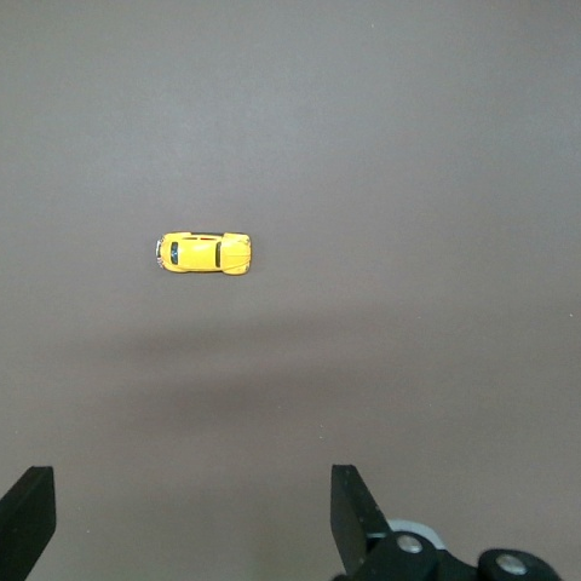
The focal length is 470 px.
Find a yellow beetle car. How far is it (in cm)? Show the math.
Position in the image: (205, 254)
Edges: (156, 252), (251, 254)
Apparent size = √((251 - 156)² + (254 - 252)²) = 95 px
True size ≈ 11.0 cm
Depth = focal length × true size / apparent size = 470 × 11.0 / 95 = 54.4 cm
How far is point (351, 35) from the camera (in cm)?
52.0
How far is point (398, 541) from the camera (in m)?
0.105
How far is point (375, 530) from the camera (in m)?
0.114
